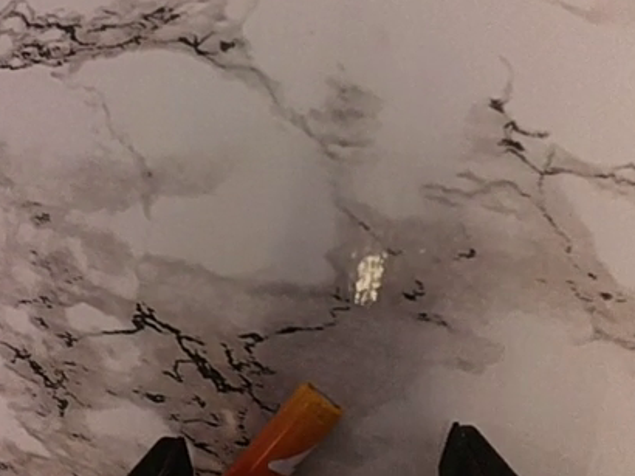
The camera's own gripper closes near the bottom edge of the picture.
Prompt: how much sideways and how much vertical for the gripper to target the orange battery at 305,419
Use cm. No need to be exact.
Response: Left by 0 centimetres, then up by 1 centimetre

